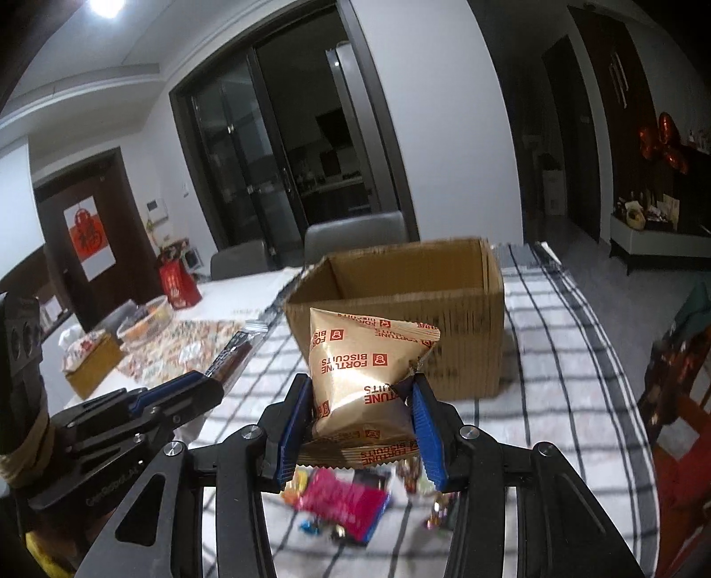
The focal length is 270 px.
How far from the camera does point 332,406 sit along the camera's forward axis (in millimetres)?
98

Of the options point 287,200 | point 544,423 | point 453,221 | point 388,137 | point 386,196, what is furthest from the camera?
point 287,200

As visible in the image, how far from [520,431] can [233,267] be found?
3.581 ft

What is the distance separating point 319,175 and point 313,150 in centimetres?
39.4

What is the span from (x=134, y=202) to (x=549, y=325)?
2.760 metres

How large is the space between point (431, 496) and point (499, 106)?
1486 millimetres

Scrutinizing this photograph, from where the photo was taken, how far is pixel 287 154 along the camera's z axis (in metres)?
1.536

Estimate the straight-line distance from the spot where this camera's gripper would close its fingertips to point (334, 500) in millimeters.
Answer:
159

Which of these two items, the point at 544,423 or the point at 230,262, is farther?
the point at 230,262

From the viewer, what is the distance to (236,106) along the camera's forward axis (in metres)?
1.376

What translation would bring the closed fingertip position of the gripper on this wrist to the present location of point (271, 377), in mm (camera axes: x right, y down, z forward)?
(-150, 84, 307)

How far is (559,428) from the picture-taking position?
8.59 inches

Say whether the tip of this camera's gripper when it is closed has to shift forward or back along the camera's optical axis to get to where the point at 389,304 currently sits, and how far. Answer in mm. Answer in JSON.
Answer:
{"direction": "forward", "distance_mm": 116}

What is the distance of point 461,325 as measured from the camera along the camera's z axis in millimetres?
235

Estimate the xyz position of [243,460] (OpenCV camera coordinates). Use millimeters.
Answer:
(-32, 43, 62)

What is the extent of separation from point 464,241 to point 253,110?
181.1 cm

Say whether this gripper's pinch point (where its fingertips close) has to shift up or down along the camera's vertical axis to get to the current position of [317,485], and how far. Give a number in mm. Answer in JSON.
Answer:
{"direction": "down", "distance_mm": 133}

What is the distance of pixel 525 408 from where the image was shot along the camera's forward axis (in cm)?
25.8

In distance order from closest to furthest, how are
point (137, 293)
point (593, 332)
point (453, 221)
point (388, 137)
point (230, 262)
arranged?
point (593, 332), point (230, 262), point (388, 137), point (453, 221), point (137, 293)

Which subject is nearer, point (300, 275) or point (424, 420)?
point (424, 420)

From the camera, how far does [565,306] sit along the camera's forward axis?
0.375 meters

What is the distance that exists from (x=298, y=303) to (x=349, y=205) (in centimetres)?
338.2

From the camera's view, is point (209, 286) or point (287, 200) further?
point (287, 200)

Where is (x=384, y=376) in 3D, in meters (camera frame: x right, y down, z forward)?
(0.009, 0.027, 0.102)

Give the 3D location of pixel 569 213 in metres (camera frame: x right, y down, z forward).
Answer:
(2.536, -1.123, 2.453)

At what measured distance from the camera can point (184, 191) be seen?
5.762 feet

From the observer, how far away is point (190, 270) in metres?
1.984
